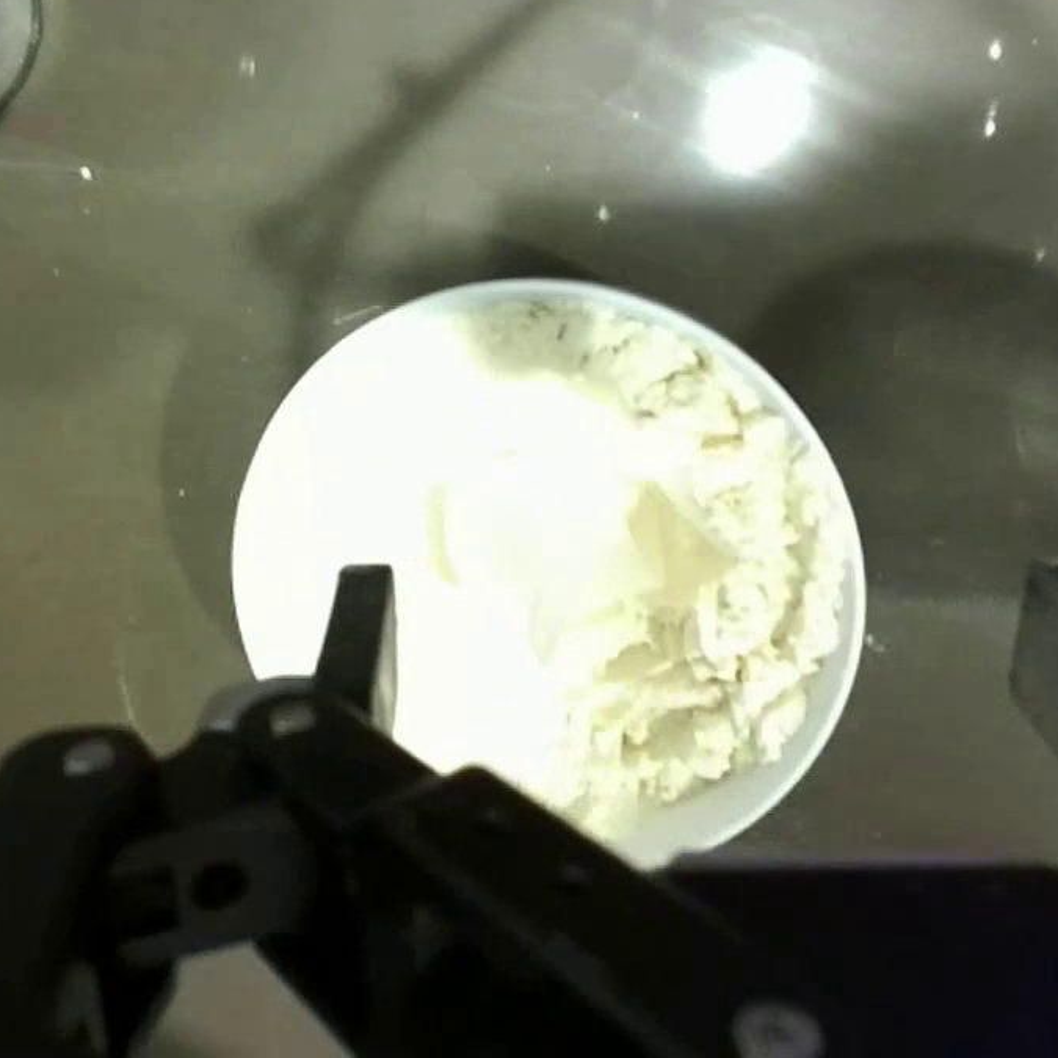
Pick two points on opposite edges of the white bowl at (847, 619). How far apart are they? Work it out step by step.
Physical size ≈ 15.9 cm
Edges: (279, 408), (854, 681)
Apparent size = sqrt((854 - 279)^2 + (681 - 408)^2) = 637 px
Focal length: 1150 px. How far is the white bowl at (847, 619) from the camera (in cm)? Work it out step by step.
Depth = focal length * physical size / apparent size = 1150 * 15.9 / 637 = 28.7 cm
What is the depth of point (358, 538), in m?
0.299
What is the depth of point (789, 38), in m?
0.315
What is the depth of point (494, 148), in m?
0.337
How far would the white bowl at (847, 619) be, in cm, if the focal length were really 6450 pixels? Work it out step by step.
Depth = focal length * physical size / apparent size = 6450 * 15.9 / 637 = 161.0 cm
